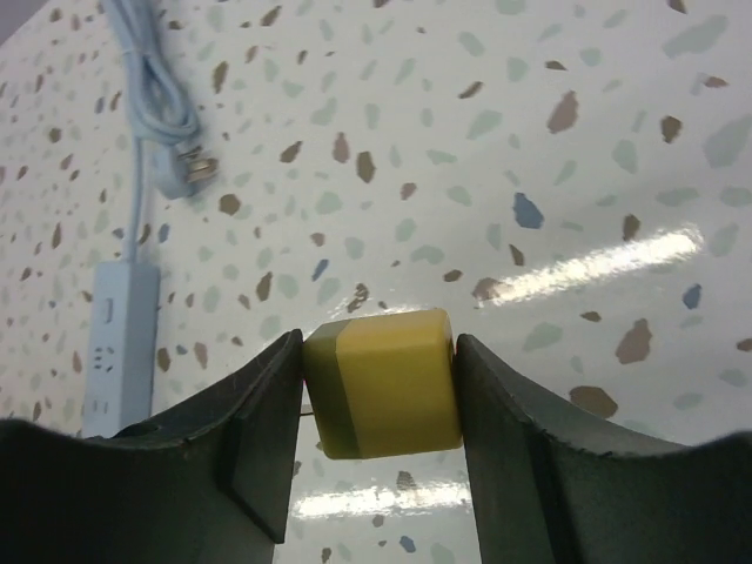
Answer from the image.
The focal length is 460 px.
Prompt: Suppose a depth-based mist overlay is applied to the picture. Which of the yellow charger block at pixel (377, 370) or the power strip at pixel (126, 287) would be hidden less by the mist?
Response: the yellow charger block

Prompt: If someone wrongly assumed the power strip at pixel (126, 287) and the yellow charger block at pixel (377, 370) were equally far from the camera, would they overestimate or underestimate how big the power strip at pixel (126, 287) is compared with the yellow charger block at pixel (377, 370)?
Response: underestimate

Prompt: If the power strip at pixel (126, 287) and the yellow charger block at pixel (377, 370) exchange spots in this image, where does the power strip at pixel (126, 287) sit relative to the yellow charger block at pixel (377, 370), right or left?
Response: right

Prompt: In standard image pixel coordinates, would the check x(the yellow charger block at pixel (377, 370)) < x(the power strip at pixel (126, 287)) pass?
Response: no

